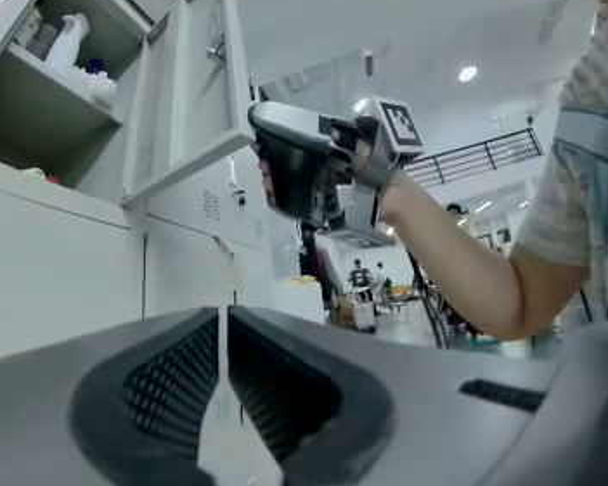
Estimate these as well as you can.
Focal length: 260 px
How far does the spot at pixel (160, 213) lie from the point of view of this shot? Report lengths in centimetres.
40.2

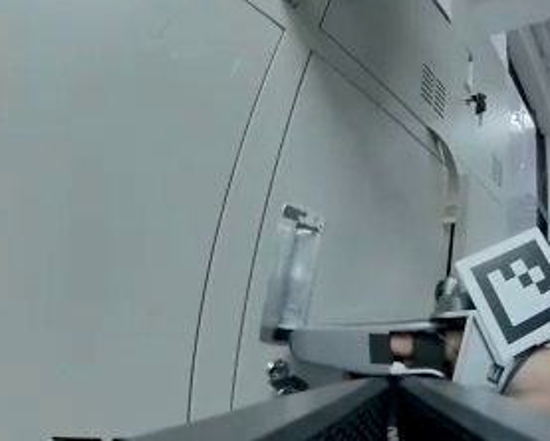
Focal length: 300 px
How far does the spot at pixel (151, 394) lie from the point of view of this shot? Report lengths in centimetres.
18.1

